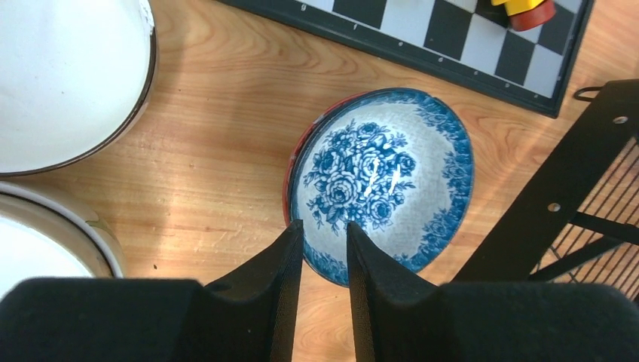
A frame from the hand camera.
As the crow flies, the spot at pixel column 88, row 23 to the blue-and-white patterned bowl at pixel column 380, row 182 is 19.5 cm.
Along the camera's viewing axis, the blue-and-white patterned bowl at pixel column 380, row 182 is 23.2 cm out.
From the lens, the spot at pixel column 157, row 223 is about 21.1 cm away.
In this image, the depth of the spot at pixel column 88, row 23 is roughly 16.9 cm.
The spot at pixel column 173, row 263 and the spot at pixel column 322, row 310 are 12.3 cm apart.
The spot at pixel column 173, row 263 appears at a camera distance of 22.0 cm.
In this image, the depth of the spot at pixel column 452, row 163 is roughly 20.6 cm.
